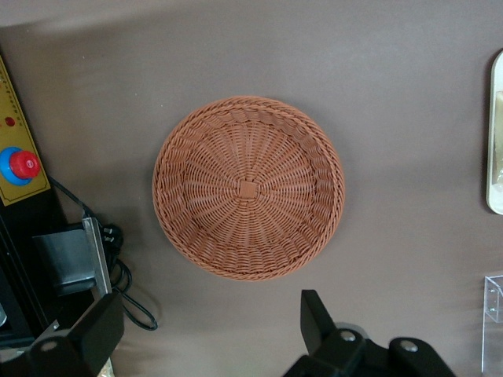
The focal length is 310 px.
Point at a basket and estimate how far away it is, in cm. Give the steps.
Position in the image: (248, 184)
Endpoints: (152, 188), (343, 188)
Size in the image = 343 - 152 = 191 px
Actual size ≈ 28.8 cm
Depth = focal length × actual size / size in the image = 310 × 28.8 / 191 = 46.7 cm
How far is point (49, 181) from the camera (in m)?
0.514
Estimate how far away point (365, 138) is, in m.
0.484
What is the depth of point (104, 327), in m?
0.123
